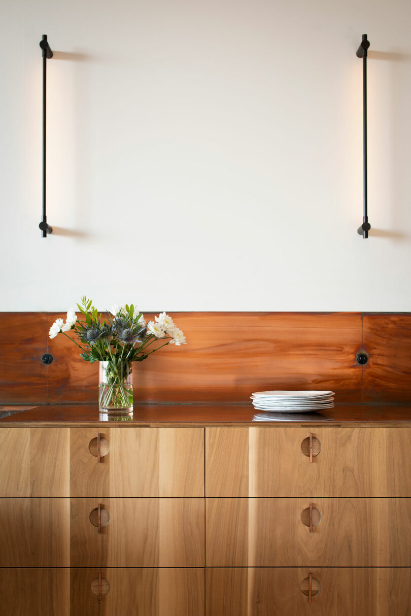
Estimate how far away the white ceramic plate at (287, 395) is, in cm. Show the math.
Edge pixels: (252, 394), (334, 394)
Real span ≈ 26.5 cm
Span in pixels = 334 - 252 = 82 px
Focal length ≈ 470 px
Depth = focal length * real span / span in pixels = 470 * 26.5 / 82 = 151.9 cm
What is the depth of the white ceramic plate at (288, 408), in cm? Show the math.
Edge pixels: (256, 409), (333, 407)
Real span ≈ 24.6 cm
Span in pixels = sqrt((333 - 256)^2 + (409 - 407)^2) = 77 px
Depth = focal length * real span / span in pixels = 470 * 24.6 / 77 = 150.2 cm
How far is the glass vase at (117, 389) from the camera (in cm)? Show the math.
Edge pixels: (109, 361), (109, 411)
Real span ≈ 16.5 cm
Span in pixels = 411 - 361 = 50 px
Depth = focal length * real span / span in pixels = 470 * 16.5 / 50 = 155.1 cm
